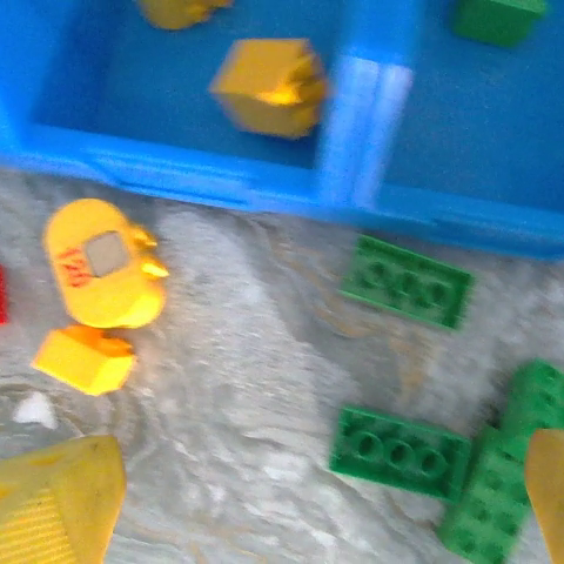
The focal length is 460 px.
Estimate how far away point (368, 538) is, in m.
0.239
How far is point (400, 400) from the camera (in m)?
0.248
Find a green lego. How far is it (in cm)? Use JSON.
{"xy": [498, 22], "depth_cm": 25.2}
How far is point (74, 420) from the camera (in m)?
0.238
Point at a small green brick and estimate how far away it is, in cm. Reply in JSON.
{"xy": [479, 529], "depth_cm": 22.4}
